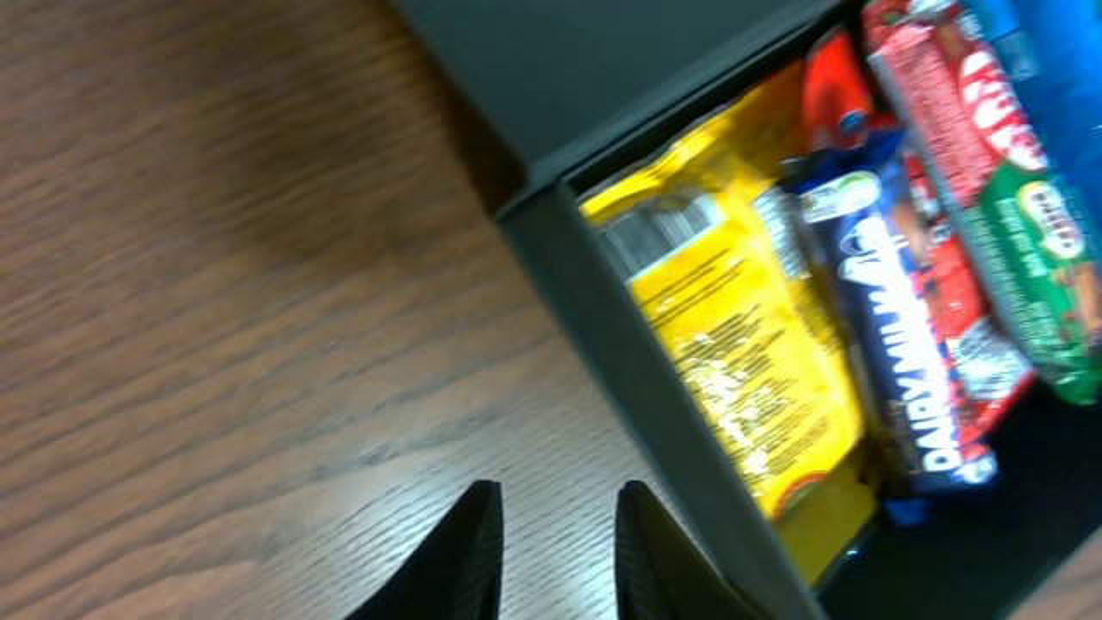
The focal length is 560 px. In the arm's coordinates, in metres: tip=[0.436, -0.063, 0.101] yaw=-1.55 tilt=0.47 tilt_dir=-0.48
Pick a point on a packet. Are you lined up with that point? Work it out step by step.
Packet: pixel (1023, 231)
Going straight down, the gripper lands at: (478, 389)
Offset right in the picture ≈ 0.150 m
Offset up in the picture ≈ 0.055 m
Picture right, in the arm's axes = (cos(yaw), sin(yaw)) = (cos(-1.55), sin(-1.55)) = (0.021, -1.000)
Picture up, in the arm's axes = (-sin(yaw), cos(yaw)) = (1.000, 0.021)
Move = offset right · picture right + offset up · picture up = 0.150 · (0.021, -1.000) + 0.055 · (1.000, 0.021) = (0.058, -0.149) m
Target = tip + move = (0.436, -0.063) + (0.058, -0.149) = (0.494, -0.212) m
Distance to move = √(0.058² + (-0.149)²) = 0.160 m
Lined up (within 0.02 m)? 0.160 ≥ 0.02, so no
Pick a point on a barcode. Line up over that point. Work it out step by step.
Barcode: pixel (656, 229)
Going straight down, the gripper lands at: (478, 389)
Offset right in the picture ≈ 0.048 m
Offset up in the picture ≈ 0.055 m
Picture right, in the arm's axes = (cos(yaw), sin(yaw)) = (cos(-1.55), sin(-1.55)) = (0.021, -1.000)
Picture up, in the arm's axes = (-sin(yaw), cos(yaw)) = (1.000, 0.021)
Move = offset right · picture right + offset up · picture up = 0.048 · (0.021, -1.000) + 0.055 · (1.000, 0.021) = (0.056, -0.047) m
Target = tip + move = (0.436, -0.063) + (0.056, -0.047) = (0.492, -0.110) m
Distance to move = √(0.056² + (-0.047)²) = 0.073 m
Lined up before the move (within 0.02 m)? 0.073 ≥ 0.02, so no
